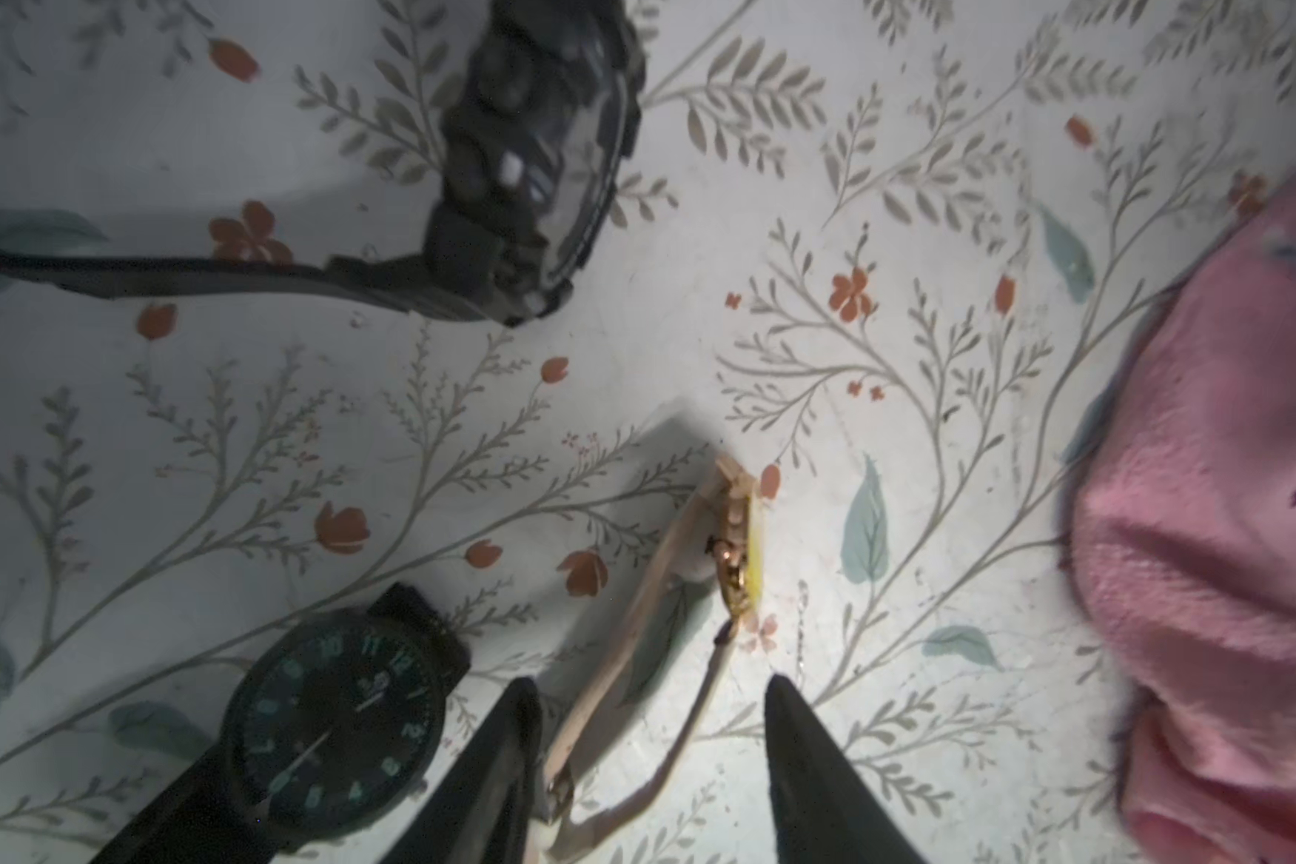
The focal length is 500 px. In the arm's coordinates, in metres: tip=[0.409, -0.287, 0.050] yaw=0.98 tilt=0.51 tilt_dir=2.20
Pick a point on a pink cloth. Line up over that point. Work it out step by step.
Pink cloth: at (1216, 507)
Going straight down, the gripper lands at: (626, 647)
Gap right in the picture ≈ 0.162 m
Gap up in the picture ≈ 0.027 m
Picture right, in the arm's axes = (cos(yaw), sin(yaw)) = (cos(0.98), sin(0.98)) = (0.557, 0.830)
Picture up, in the arm's axes = (-sin(yaw), cos(yaw)) = (-0.830, 0.557)
Move = gap right · picture right + gap up · picture up = 0.162 · (0.557, 0.830) + 0.027 · (-0.830, 0.557) = (0.068, 0.149) m
Goal = tip + move = (0.409, -0.287) + (0.068, 0.149) = (0.477, -0.138) m
Distance to move = √(0.068² + 0.149²) = 0.164 m
Already lined up (within 0.02 m)? 0.164 ≥ 0.02, so no
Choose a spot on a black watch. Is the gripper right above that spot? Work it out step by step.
Black watch: at (332, 723)
Going straight down, the gripper lands at: (626, 647)
Gap right in the picture ≈ -0.063 m
Gap up in the picture ≈ -0.008 m
Picture right, in the arm's axes = (cos(yaw), sin(yaw)) = (cos(0.98), sin(0.98)) = (0.557, 0.830)
Picture up, in the arm's axes = (-sin(yaw), cos(yaw)) = (-0.830, 0.557)
Move = gap right · picture right + gap up · picture up = -0.063 · (0.557, 0.830) + (-0.008) · (-0.830, 0.557) = (-0.028, -0.057) m
Goal = tip + move = (0.409, -0.287) + (-0.028, -0.057) = (0.381, -0.344) m
Distance to move = √((-0.028)² + (-0.057)²) = 0.064 m
Lined up (within 0.02 m)? 0.064 ≥ 0.02, so no
